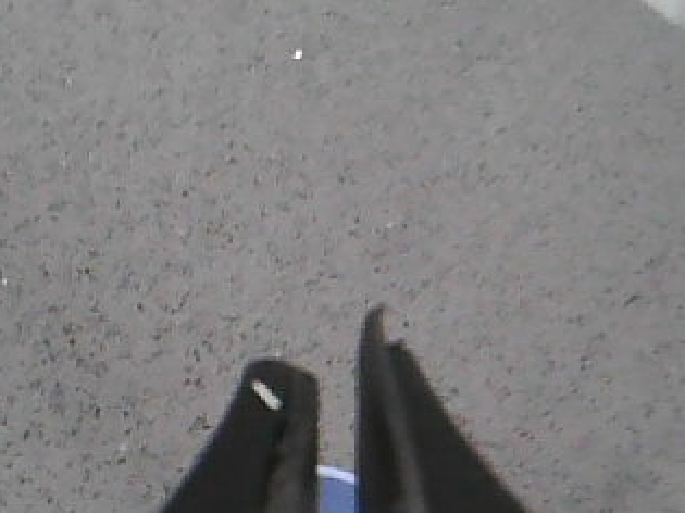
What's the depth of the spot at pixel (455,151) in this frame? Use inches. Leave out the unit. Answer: 23
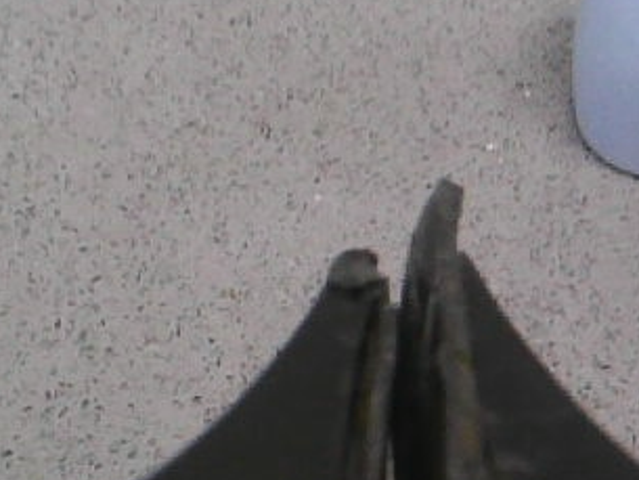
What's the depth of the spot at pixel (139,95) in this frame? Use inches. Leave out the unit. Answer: 16
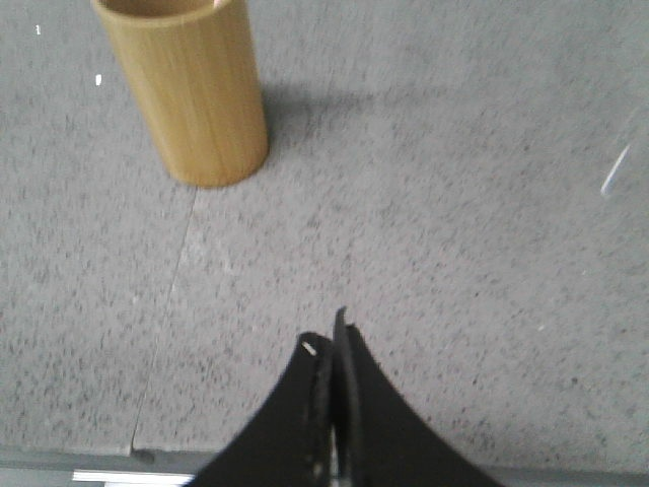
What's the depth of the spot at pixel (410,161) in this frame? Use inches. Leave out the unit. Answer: 14
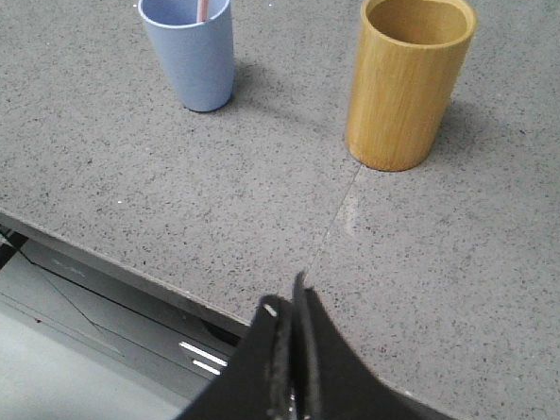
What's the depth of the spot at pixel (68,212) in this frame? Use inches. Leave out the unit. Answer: 16
